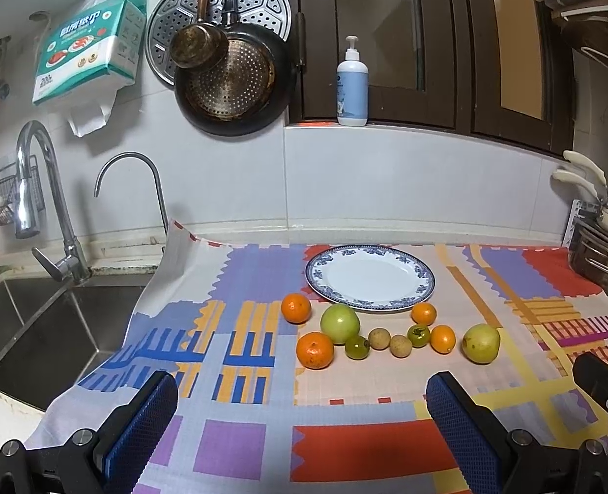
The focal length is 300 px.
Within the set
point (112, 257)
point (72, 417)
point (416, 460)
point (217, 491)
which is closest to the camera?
point (217, 491)

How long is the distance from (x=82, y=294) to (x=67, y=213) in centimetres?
18.5

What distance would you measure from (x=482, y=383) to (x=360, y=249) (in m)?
0.35

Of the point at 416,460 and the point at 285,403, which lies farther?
the point at 285,403

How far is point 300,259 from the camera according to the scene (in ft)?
1.85

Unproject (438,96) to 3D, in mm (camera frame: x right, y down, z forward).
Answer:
(284, -333, 545)

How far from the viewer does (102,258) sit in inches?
24.39

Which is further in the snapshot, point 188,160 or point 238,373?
point 188,160

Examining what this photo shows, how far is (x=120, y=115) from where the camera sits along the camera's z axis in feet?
1.66

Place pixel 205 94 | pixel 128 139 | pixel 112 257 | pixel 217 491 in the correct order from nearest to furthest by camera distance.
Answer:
pixel 217 491
pixel 205 94
pixel 128 139
pixel 112 257

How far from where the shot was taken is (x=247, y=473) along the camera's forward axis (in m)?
0.20

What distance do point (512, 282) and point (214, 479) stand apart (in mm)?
573

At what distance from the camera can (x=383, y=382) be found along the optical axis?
0.950 ft

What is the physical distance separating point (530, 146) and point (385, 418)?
2.342 ft

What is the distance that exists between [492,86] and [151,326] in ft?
2.69

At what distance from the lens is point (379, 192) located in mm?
574

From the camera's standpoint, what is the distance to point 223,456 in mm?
209

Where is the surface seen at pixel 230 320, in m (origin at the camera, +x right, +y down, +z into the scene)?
(-0.102, 0.100, 0.400)

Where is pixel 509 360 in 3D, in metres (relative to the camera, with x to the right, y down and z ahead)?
(0.265, 0.134, 0.299)

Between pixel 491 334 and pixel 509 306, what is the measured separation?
6.48 inches

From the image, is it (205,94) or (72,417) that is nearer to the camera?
(72,417)

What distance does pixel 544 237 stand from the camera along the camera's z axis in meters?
0.58

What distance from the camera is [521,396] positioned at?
0.24m
